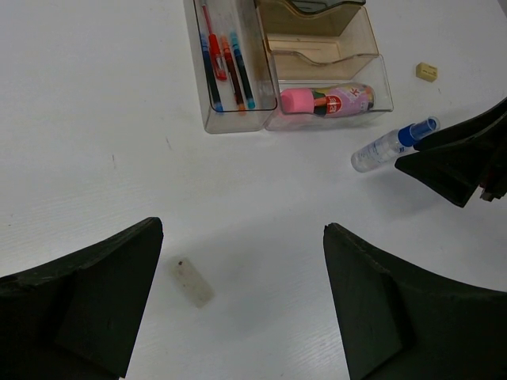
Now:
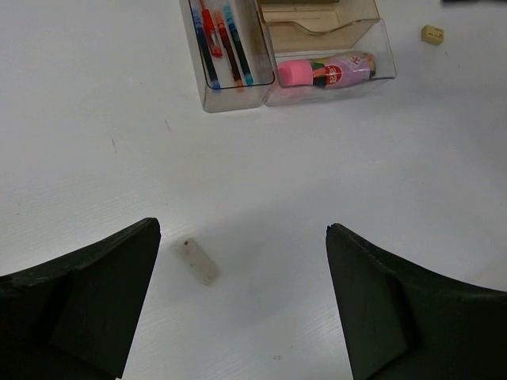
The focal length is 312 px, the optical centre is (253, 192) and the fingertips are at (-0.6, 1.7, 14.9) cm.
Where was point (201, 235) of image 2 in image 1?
[195, 254]
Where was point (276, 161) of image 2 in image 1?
[274, 185]
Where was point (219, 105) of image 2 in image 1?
[220, 127]
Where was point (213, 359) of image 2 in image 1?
out of view
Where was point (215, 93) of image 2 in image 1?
[217, 115]
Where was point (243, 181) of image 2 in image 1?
[240, 202]
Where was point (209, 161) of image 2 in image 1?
[207, 180]
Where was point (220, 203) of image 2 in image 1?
[216, 223]
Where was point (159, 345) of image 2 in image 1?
[146, 369]
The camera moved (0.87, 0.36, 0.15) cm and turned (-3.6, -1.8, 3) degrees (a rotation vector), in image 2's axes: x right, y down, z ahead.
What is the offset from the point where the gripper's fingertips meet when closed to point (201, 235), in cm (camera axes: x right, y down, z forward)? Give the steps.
Same point in image 1: (195, 254)
Lens distortion: small
Corrected for the turn = (195, 254) rotated by (3.6, 1.8, -3) degrees = (208, 236)
Disparity in x = 208 - 201 = 7 px, too small to triangulate
Depth ≈ 35.3 cm
Right of the camera = (x - centre x) × depth / focal length = (201 - 253) × 35.3 / 312 = -5.9 cm
Down from the camera = (y - centre y) × depth / focal length = (235 - 192) × 35.3 / 312 = 4.9 cm
Offset = (right, down, depth) - fingertips = (-5.9, 4.9, 35.3) - (-0.6, 1.7, 14.9) = (-5.3, 3.2, 20.4) cm
If I closed now, would that point be between the fingertips? no
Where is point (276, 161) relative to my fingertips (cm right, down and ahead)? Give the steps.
Same point in image 1: (274, 185)
Lens distortion: small
Corrected for the turn = (274, 185) rotated by (3.6, 1.8, -3) degrees = (283, 164)
Disparity in x = 283 - 276 = 7 px, too small to triangulate
Depth ≈ 39.2 cm
Right of the camera = (x - centre x) × depth / focal length = (276 - 253) × 39.2 / 312 = 2.9 cm
Down from the camera = (y - centre y) × depth / focal length = (161 - 192) × 39.2 / 312 = -3.9 cm
Offset = (right, down, depth) - fingertips = (2.9, -3.9, 39.2) - (-0.6, 1.7, 14.9) = (3.5, -5.6, 24.3) cm
If I closed now, would that point be between the fingertips? no
